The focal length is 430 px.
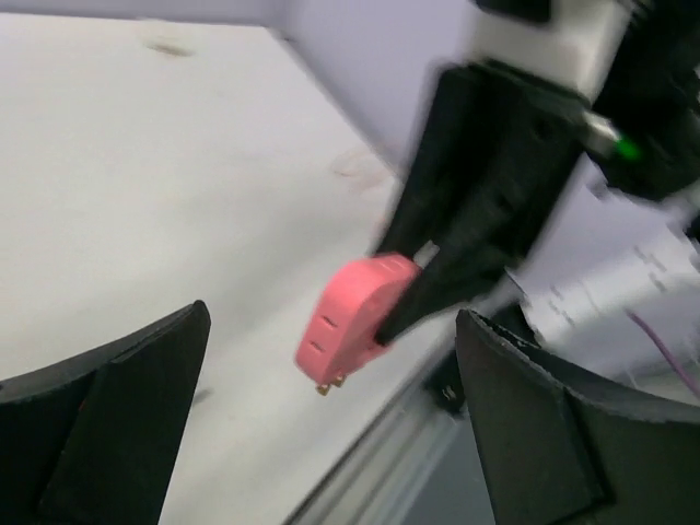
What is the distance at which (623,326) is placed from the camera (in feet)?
2.60

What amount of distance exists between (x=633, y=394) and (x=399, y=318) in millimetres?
116

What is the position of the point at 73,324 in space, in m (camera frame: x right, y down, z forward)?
(-0.261, 0.056, 0.404)

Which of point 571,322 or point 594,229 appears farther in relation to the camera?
point 594,229

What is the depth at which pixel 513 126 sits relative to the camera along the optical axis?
0.569 ft

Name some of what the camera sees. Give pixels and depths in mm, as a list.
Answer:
- plug [352, 317]: 171 mm

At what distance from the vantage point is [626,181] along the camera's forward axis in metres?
0.27

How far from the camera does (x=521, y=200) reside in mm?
177

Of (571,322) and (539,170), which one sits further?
(571,322)

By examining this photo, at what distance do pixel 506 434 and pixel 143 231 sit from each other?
0.48 m

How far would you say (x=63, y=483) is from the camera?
0.07 metres

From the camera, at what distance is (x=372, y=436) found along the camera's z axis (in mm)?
514

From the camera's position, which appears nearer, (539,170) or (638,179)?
(539,170)

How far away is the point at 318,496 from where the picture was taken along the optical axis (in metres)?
0.45

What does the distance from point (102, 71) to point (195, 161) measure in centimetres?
17.6

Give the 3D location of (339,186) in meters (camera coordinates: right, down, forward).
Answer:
(-0.015, -0.135, 0.737)

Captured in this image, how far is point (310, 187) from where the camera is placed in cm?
69.2

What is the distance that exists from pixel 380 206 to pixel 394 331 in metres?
0.59
